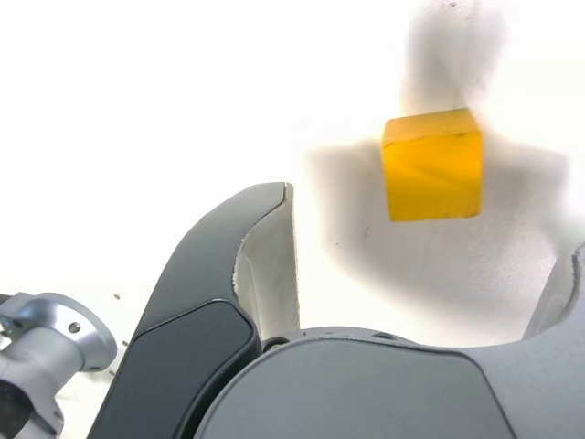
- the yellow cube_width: 41 mm
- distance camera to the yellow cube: 154 mm
